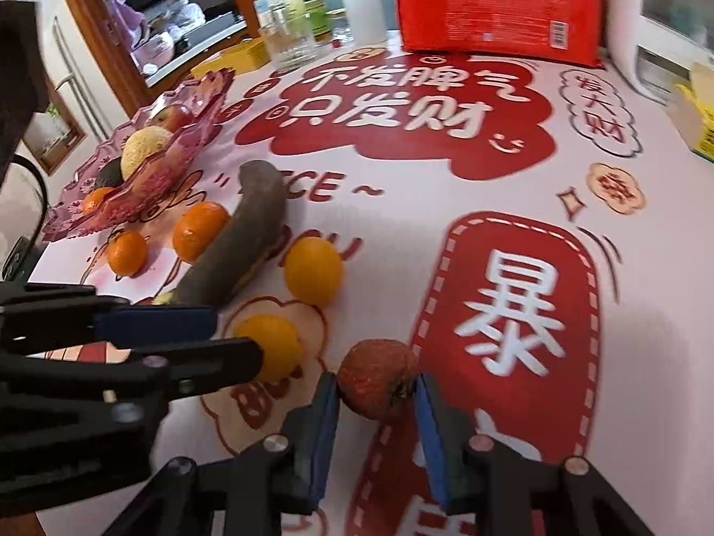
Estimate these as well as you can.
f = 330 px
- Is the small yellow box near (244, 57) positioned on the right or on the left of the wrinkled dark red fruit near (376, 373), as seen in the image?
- Left
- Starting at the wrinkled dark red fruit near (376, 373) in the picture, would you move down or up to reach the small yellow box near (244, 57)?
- Up
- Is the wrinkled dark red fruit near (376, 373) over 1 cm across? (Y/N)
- Y
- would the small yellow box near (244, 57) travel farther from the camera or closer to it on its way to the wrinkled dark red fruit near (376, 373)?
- Closer
